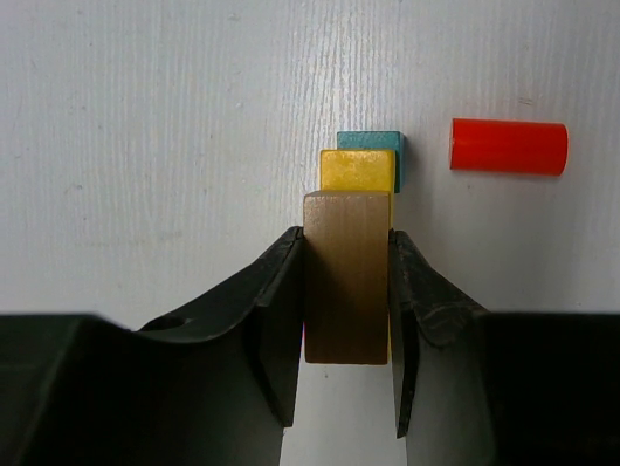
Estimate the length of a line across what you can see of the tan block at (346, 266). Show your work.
Actual size ≈ 5.1 cm
Edges: (346, 192), (346, 362)
Size in the image = 362 - 192 = 170 px
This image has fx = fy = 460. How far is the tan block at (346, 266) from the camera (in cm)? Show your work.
Depth = focal length * actual size / size in the image = 460 * 5.1 / 170 = 13.8 cm
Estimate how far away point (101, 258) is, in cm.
25.4
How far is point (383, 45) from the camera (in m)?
0.23
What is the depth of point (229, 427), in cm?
6.8
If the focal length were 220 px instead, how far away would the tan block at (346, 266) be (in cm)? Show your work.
Depth = focal length * actual size / size in the image = 220 * 5.1 / 170 = 6.6 cm
